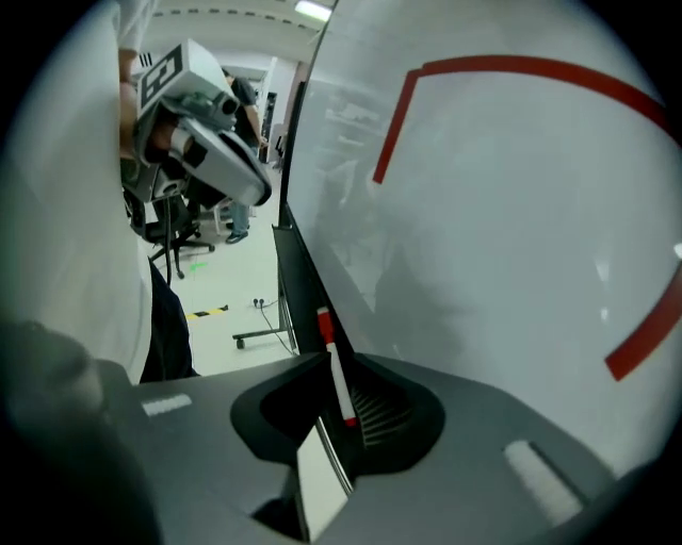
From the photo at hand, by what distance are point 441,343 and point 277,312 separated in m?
1.021

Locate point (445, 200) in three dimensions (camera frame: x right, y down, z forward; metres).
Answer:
(0.046, -0.031, 0.060)

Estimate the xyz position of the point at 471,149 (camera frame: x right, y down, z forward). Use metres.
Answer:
(0.052, -0.049, 0.045)

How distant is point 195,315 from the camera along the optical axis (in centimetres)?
74.8

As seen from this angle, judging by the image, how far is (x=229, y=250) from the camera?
1.217 m

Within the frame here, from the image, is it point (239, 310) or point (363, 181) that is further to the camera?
point (239, 310)

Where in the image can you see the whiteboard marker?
(337, 372)

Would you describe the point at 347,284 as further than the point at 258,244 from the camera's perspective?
No

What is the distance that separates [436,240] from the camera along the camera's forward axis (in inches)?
2.65

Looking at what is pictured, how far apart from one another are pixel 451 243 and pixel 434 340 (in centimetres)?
4.7

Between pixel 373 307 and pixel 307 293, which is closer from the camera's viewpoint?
pixel 373 307

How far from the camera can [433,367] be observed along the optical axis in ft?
0.229

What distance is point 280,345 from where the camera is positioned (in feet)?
2.665

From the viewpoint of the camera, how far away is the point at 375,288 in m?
0.110

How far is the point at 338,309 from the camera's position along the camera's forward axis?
16.6cm

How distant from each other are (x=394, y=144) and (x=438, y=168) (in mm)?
38

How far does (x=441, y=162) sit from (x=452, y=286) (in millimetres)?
57

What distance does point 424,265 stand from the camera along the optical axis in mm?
74
